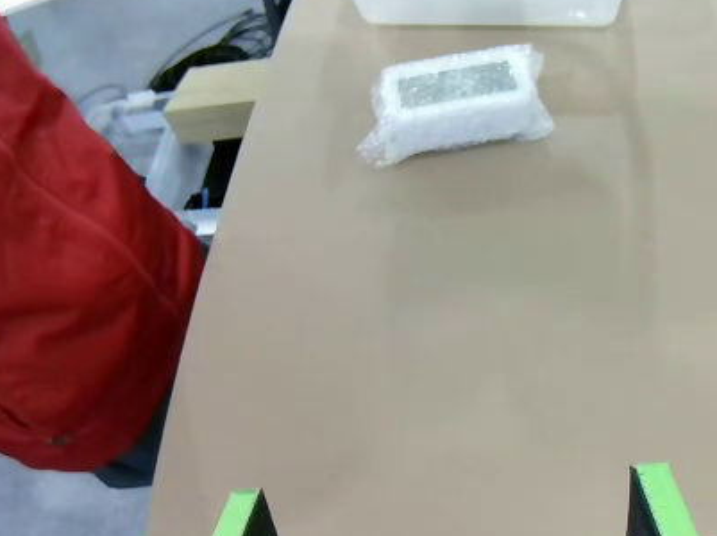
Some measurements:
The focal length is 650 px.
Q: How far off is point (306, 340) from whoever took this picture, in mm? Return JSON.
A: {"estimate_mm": 556}
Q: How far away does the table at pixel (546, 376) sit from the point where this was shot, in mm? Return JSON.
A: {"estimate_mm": 493}
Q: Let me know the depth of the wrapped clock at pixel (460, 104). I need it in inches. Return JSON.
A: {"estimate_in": 22.5}
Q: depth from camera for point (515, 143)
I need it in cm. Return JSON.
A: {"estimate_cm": 60.6}
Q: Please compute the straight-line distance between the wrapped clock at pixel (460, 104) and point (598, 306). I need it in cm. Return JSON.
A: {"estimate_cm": 21.8}
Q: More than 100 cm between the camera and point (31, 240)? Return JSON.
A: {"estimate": false}
